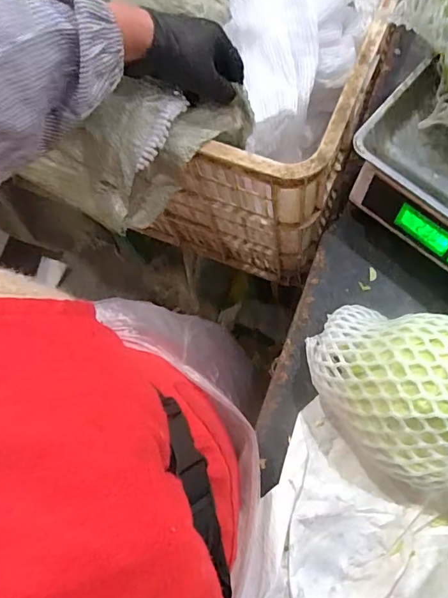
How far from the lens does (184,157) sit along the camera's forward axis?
501 mm

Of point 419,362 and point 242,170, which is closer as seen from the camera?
point 419,362

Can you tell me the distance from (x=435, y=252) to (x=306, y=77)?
300 millimetres

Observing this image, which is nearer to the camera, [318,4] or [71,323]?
[71,323]

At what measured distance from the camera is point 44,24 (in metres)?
0.39

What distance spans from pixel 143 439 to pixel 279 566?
0.27 meters

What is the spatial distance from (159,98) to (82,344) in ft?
1.13

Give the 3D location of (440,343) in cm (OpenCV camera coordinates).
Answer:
(17.9, 3.8, 33.8)

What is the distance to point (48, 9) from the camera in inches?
15.58

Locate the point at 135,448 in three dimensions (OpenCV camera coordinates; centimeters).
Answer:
(-3.9, 7.1, 20.6)

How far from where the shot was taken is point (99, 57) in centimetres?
41.6

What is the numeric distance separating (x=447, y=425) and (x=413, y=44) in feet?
1.63

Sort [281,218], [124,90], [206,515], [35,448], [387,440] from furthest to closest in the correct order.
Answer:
1. [281,218]
2. [124,90]
3. [387,440]
4. [206,515]
5. [35,448]

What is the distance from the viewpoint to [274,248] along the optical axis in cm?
67.6

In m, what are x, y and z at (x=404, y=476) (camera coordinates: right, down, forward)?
(0.156, 0.154, 0.341)

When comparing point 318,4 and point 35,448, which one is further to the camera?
point 318,4

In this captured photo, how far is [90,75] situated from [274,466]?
38.6 centimetres

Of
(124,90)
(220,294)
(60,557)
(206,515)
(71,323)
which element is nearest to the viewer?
(60,557)

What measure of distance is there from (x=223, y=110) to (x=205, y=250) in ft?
0.97

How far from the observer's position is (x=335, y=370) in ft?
1.23

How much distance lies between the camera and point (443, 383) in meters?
0.32

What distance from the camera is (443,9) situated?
364 mm

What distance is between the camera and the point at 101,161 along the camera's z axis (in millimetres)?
500
